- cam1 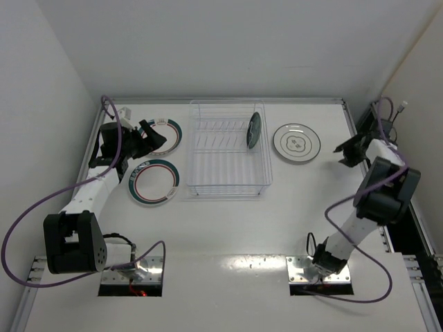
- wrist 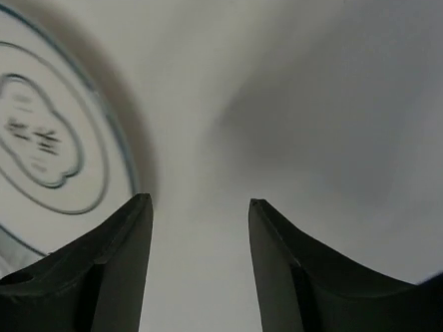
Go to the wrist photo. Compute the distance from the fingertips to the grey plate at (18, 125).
0.205 m

